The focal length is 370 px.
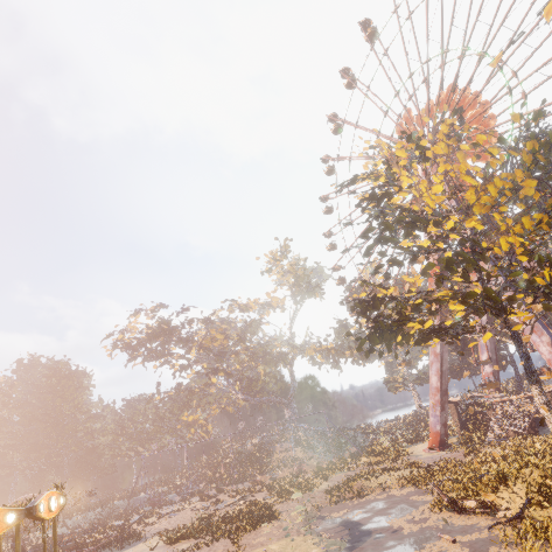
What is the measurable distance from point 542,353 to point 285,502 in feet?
69.4

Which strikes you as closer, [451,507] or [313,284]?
[451,507]

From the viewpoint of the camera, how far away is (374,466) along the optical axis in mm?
30891

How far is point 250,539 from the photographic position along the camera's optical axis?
18.8 meters

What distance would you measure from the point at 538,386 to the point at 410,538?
8.93 m

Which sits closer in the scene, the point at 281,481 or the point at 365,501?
the point at 365,501

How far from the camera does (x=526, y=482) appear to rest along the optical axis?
1372 cm

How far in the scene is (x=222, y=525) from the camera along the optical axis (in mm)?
23483

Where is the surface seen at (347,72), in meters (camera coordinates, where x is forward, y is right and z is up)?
(52.02, 9.80, 26.55)

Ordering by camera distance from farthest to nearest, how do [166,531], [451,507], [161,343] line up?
[161,343] > [166,531] > [451,507]

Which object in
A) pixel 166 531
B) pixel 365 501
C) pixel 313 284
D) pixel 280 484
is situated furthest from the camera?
pixel 313 284

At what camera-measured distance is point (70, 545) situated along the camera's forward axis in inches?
1001

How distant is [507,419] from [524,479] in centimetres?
1413

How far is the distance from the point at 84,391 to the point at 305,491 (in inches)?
2754

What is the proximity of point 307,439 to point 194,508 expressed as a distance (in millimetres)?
20293

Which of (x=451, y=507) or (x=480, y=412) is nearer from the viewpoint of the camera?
(x=451, y=507)

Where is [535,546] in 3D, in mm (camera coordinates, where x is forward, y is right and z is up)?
(10572, 8444, -8804)

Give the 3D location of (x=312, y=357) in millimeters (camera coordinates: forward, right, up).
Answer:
(69335, 7164, -15767)

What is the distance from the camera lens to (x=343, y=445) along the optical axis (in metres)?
46.8

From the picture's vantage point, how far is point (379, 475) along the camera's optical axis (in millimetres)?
26241

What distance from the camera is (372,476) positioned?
25.8 metres

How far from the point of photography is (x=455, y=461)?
25522mm

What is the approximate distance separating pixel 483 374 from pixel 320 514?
2110 cm
